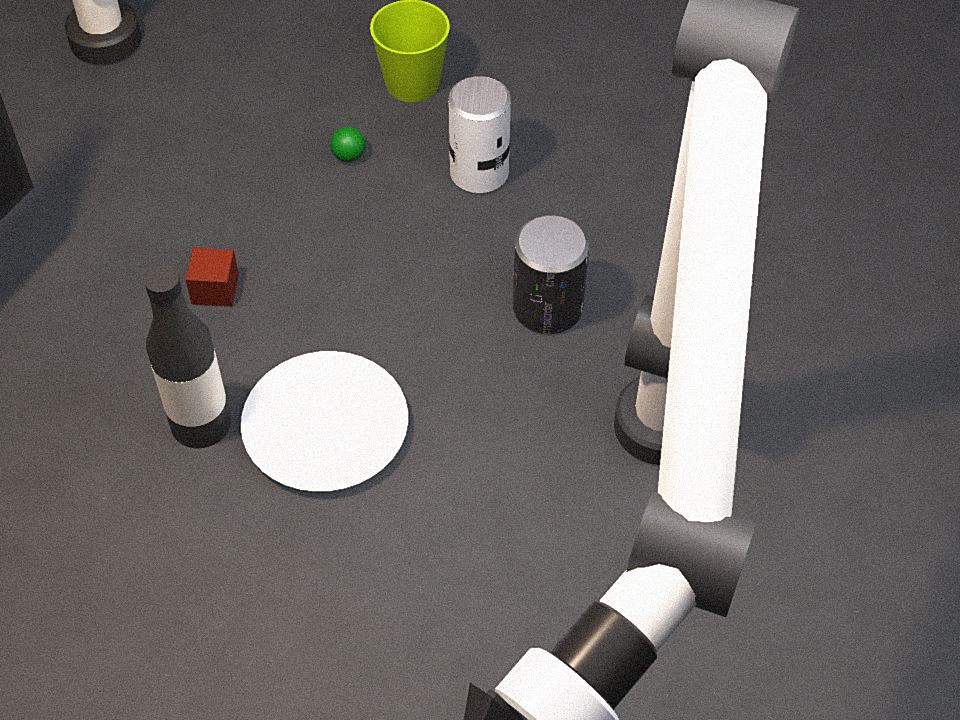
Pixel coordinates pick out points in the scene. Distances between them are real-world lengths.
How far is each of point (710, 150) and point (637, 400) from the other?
42.6 centimetres

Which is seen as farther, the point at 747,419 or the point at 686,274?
the point at 747,419

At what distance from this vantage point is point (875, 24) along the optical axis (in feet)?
6.008

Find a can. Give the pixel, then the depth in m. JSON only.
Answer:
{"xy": [550, 274], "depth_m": 1.472}

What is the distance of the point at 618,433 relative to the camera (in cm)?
147.0

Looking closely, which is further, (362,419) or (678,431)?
(362,419)

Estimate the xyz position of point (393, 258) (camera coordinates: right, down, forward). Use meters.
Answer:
(-0.093, -0.109, 1.616)

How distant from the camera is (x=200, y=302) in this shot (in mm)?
1574

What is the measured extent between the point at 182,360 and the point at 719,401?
0.539 meters

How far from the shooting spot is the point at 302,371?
4.969ft

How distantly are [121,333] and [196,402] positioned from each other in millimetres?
191

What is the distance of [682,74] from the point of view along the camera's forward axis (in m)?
1.099

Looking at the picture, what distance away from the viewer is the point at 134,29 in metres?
1.777

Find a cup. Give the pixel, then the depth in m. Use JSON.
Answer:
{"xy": [410, 35], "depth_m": 1.755}

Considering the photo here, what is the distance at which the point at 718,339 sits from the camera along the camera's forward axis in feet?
3.444

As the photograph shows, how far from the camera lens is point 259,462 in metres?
1.448

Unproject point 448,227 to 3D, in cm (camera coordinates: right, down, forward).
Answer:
(-3.4, -14.5, 164.1)

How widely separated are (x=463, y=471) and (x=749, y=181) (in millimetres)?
505

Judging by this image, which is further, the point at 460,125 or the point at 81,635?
the point at 460,125
